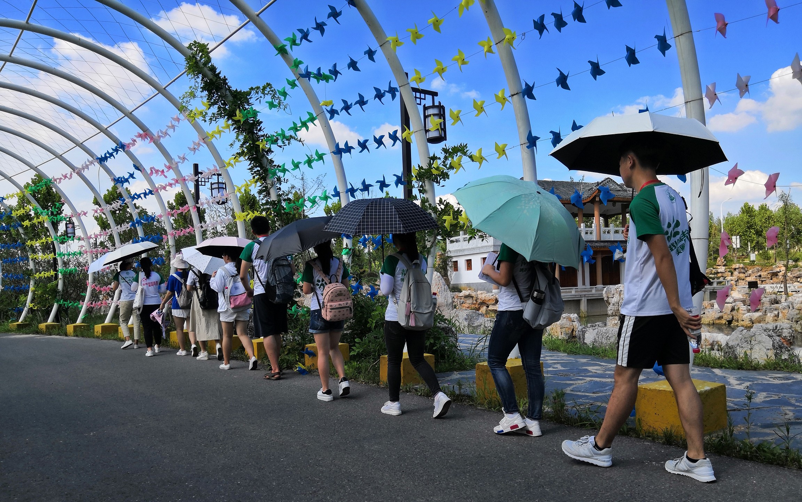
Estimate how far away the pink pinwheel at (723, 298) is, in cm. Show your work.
Edges: (730, 284), (720, 310)
Actual size ≈ 19.9 cm
Size in the image = sqrt((730 - 720)^2 + (310 - 284)^2) = 28 px
Focal length ≈ 580 px
Distance = focal length * actual size / size in the image = 580 * 19.9 / 28 = 412.2 cm
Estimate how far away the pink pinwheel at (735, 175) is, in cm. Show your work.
Edges: (739, 168), (724, 185)
Actual size ≈ 15.4 cm
Size in the image = sqrt((739 - 724)^2 + (185 - 168)^2) = 23 px
Distance = focal length * actual size / size in the image = 580 * 15.4 / 23 = 388.3 cm
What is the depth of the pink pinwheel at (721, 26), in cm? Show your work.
Edges: (721, 13), (724, 38)
Actual size ≈ 17.6 cm
Size in the image = sqrt((724 - 721)^2 + (38 - 13)^2) = 25 px
Distance = focal length * actual size / size in the image = 580 * 17.6 / 25 = 408.3 cm
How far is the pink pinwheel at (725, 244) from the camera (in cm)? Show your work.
Edges: (724, 231), (722, 257)
Actual size ≈ 18.0 cm
Size in the image = sqrt((724 - 722)^2 + (257 - 231)^2) = 26 px
Distance = focal length * actual size / size in the image = 580 * 18.0 / 26 = 401.5 cm
